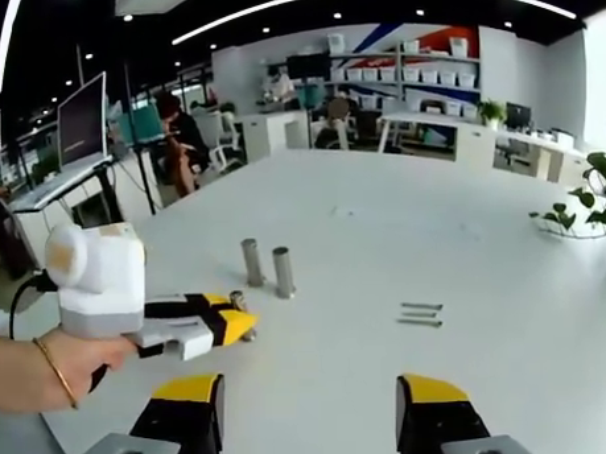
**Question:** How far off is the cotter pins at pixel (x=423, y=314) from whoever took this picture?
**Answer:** 0.29 metres

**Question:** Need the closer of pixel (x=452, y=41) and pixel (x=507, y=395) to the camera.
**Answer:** pixel (x=507, y=395)

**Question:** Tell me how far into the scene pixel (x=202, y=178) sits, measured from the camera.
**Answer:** 2.40 metres

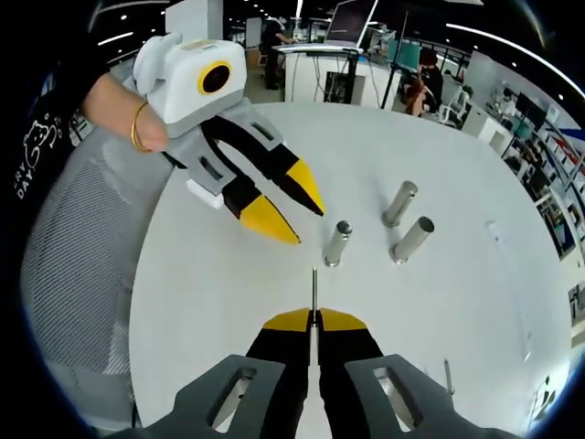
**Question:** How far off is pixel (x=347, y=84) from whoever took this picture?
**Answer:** 0.66 metres

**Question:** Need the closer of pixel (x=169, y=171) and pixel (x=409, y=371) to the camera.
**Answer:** pixel (x=409, y=371)

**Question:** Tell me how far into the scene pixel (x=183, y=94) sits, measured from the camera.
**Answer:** 0.08 metres

